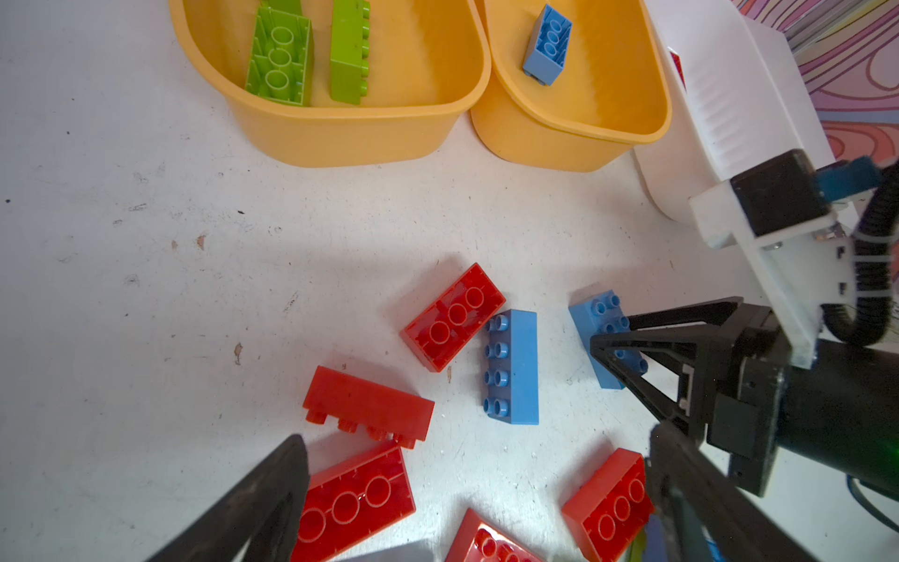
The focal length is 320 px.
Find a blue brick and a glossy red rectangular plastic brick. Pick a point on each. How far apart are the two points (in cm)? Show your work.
Blue brick: at (510, 377), depth ≈ 18.9 cm
Glossy red rectangular plastic brick: at (447, 324), depth ≈ 19.5 cm
Gap in the image plane ≈ 4.7 cm
Depth gap = 19.5 - 18.9 = 0.6 cm
Distance = √(gap in the image plane² + depth gap²) = √(4.7² + 0.6²) = 4.7 cm
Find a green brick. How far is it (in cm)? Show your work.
Position in the image: (351, 28)
Edges: (331, 51), (368, 52)
Apparent size = √((368 - 331)² + (52 - 51)²) = 37 px
Actual size ≈ 2.4 cm
Depth = focal length × actual size / apparent size = 320 × 2.4 / 37 = 20.8 cm
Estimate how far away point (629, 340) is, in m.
0.208
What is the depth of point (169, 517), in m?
0.148
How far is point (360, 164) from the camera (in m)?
0.213
